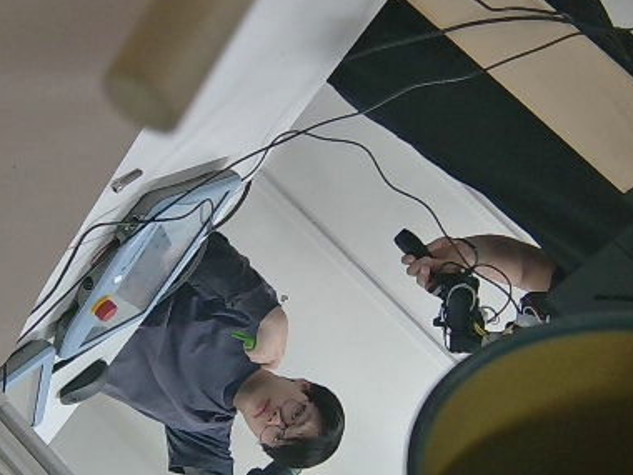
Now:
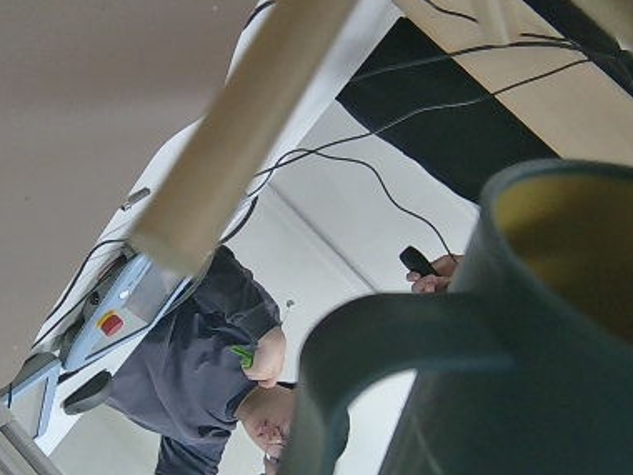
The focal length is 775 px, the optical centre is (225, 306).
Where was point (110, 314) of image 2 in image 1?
[104, 299]
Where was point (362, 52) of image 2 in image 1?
[353, 32]
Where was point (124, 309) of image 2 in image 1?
[118, 294]
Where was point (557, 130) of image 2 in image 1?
[551, 105]
